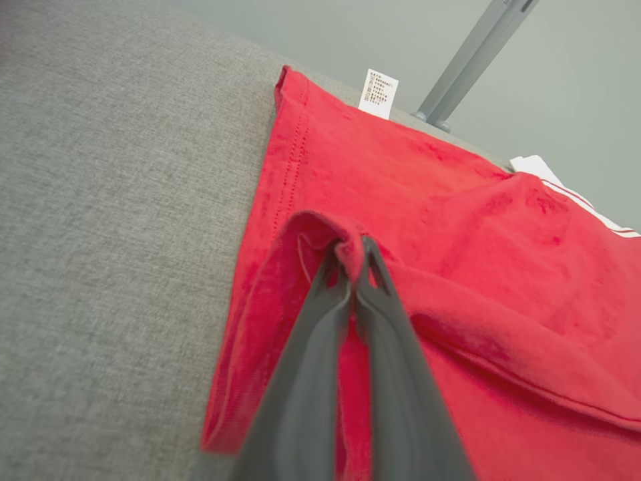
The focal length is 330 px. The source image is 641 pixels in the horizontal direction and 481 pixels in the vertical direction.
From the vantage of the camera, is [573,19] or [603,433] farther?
[573,19]

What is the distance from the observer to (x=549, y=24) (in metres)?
0.49

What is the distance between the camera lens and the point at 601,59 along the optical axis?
0.52 metres

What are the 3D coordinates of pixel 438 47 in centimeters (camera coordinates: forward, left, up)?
(54.7, -20.6, 33.9)

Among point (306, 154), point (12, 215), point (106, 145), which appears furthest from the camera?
point (306, 154)

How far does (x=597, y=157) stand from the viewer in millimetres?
673

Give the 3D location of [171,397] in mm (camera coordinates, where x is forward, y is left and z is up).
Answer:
(98, 43, -46)

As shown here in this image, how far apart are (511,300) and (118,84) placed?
0.754 ft

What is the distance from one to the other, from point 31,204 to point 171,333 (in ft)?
0.22

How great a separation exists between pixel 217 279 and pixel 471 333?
0.11 meters

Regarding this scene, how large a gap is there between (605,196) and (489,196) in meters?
0.80

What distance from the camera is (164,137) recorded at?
152mm

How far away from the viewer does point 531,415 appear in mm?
136

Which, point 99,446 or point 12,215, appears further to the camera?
point 12,215

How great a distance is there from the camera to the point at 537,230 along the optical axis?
221 mm

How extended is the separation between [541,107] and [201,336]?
750 mm

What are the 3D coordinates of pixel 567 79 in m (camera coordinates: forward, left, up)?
(0.558, -0.459, 0.301)

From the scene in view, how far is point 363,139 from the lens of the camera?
0.693ft

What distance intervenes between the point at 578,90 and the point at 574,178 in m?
0.23

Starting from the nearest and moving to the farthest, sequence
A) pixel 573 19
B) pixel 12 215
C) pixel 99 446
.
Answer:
pixel 99 446, pixel 12 215, pixel 573 19

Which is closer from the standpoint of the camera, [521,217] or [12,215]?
[12,215]

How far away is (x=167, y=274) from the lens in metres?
0.12

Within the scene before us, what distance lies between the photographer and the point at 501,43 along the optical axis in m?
0.52
